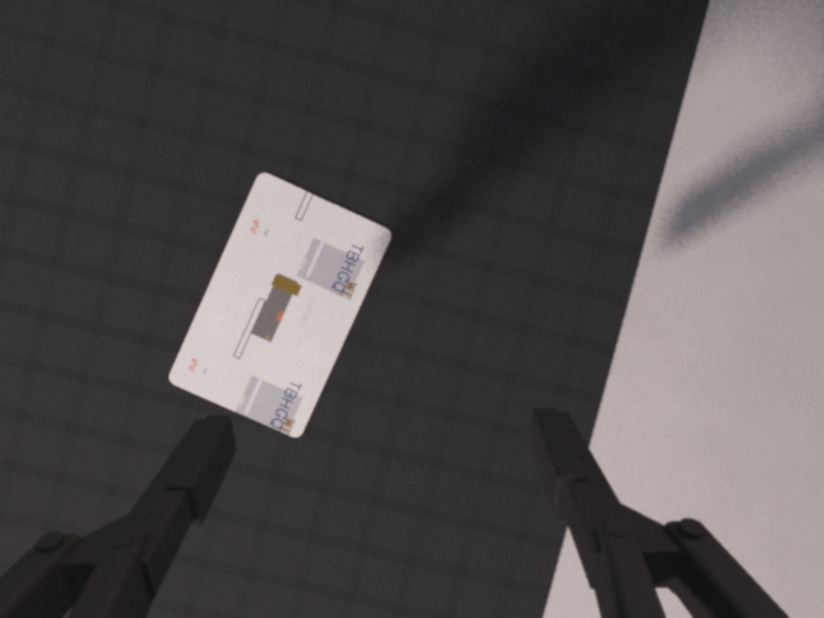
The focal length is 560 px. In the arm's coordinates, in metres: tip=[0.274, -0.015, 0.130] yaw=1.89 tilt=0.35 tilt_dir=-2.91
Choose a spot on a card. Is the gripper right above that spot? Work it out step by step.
Card: pixel (279, 304)
Spot straight below the gripper: (386, 393)
Error right in the image: about -0.039 m
Error up in the image: about 0.034 m
Image right, in the arm's axes = (cos(yaw), sin(yaw)) = (cos(1.89), sin(1.89)) = (-0.314, 0.949)
Image up, in the arm's axes = (-sin(yaw), cos(yaw)) = (-0.949, -0.314)
Move = error right * image right + error up * image up = -0.039 * (-0.314, 0.949) + 0.034 * (-0.949, -0.314) = (-0.020, -0.048) m
Target = tip + move = (0.274, -0.015) + (-0.020, -0.048) = (0.254, -0.063) m
Distance to move = sqrt((-0.020)^2 + (-0.048)^2) = 0.052 m
Lined up (within 0.02 m)? 0.052 >= 0.02, so no
